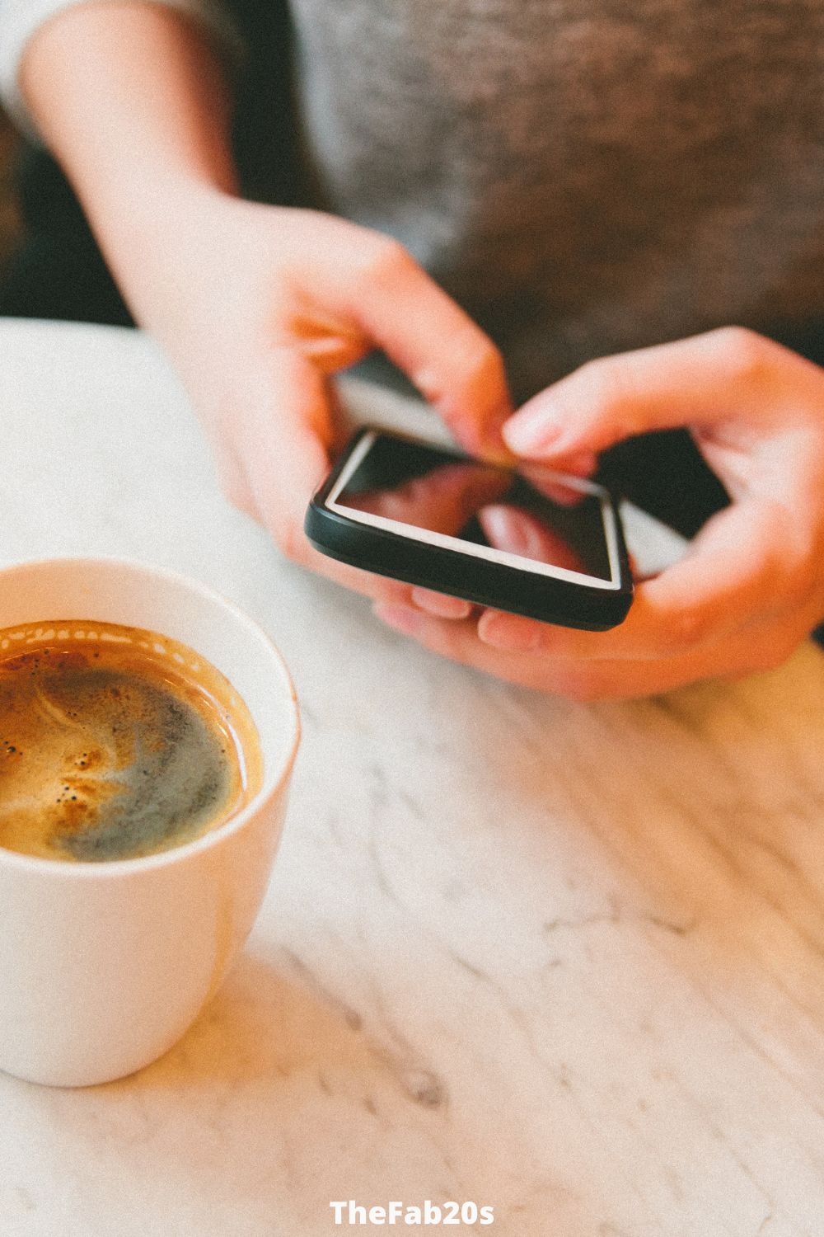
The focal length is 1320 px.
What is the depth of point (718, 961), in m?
0.26
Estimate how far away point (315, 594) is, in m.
0.30
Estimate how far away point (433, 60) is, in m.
0.34
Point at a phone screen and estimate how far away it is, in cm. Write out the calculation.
Position in the image: (479, 506)
Endpoints: (341, 472), (613, 541)
Size in pixels = √((613 − 341)² + (541 − 472)²) = 281 px
Actual size ≈ 6.0 cm
Distance from the camera = focal length × actual size ÷ size in pixels = 1320 × 6.0 ÷ 281 = 28.2 cm
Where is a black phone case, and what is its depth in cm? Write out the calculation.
Position in the image: (465, 566)
Endpoints: (304, 521), (625, 613)
Size in pixels = √((625 − 304)² + (613 − 521)²) = 334 px
Actual size ≈ 6.2 cm
Distance from the camera = focal length × actual size ÷ size in pixels = 1320 × 6.2 ÷ 334 = 24.5 cm
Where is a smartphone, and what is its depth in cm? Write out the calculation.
Position in the image: (475, 529)
Endpoints: (320, 487), (629, 574)
Size in pixels = √((629 − 320)² + (574 − 487)²) = 321 px
Actual size ≈ 6.5 cm
Distance from the camera = focal length × actual size ÷ size in pixels = 1320 × 6.5 ÷ 321 = 26.7 cm
